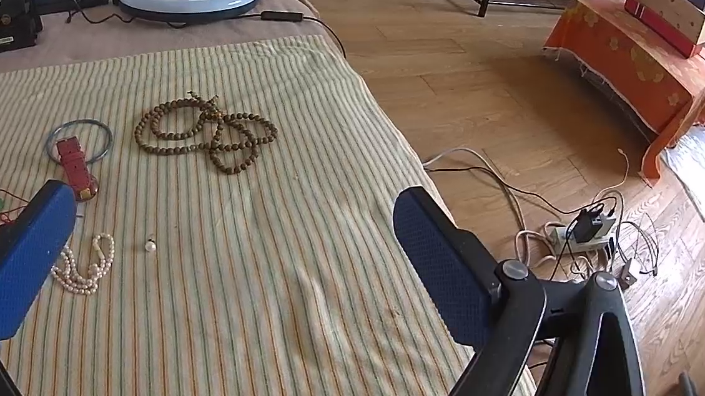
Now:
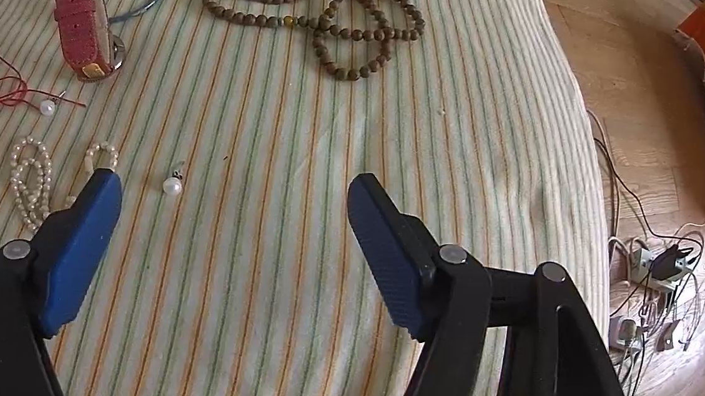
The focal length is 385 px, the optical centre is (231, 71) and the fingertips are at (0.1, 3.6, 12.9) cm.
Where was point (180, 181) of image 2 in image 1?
[154, 243]
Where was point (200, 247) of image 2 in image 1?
[175, 274]
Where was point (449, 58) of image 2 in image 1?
[296, 146]
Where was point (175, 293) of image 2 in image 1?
[169, 300]
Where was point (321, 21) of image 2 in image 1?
[212, 143]
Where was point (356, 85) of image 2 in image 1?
[240, 175]
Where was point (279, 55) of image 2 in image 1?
[191, 168]
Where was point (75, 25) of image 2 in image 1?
[75, 166]
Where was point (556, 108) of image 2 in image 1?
[380, 155]
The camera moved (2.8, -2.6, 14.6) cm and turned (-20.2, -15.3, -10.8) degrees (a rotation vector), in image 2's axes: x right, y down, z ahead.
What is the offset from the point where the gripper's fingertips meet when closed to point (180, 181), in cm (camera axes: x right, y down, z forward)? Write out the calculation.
Match in image 1: (154, 243)
Lens distortion: too large to triangulate
Depth by eye: about 17.0 cm
Right of the camera: about -2.3 cm
Down from the camera: about 5.0 cm
Offset = (right, down, depth) - fingertips = (-2.3, 5.0, 17.0) - (0.1, 3.6, 12.9) = (-2.4, 1.4, 4.1) cm
Between the fingers? no
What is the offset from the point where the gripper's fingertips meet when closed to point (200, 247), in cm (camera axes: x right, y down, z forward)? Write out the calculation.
Match in image 1: (175, 274)
Lens distortion: too large to triangulate
Depth by eye: about 15.3 cm
Right of the camera: about -1.3 cm
Down from the camera: about 7.6 cm
Offset = (right, down, depth) - fingertips = (-1.3, 7.6, 15.3) - (0.1, 3.6, 12.9) = (-1.4, 4.0, 2.4) cm
Between the fingers? no
